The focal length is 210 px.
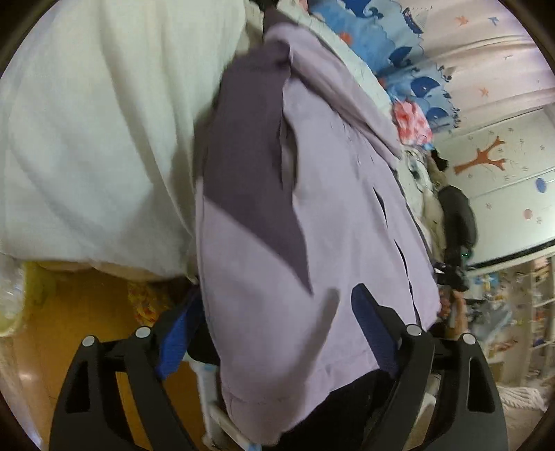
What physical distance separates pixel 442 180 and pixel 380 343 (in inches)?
56.17

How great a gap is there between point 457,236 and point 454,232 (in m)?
0.023

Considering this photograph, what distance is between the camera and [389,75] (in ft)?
3.024

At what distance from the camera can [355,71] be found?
709 millimetres

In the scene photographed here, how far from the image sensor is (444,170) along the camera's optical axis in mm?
1489

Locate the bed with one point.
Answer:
(87, 139)

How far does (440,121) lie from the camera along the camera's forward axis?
1188 mm

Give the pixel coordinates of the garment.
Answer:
(340, 194)

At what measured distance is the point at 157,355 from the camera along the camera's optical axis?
0.062 metres

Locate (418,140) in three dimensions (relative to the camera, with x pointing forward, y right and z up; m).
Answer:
(1.008, 0.848, 0.562)

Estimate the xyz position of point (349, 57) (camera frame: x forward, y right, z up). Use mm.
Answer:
(712, 331, 822)

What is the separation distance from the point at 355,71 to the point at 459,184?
1485 millimetres

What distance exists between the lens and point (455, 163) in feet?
4.594

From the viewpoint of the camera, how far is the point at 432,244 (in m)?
0.752

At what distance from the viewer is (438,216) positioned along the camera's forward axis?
2.518 ft
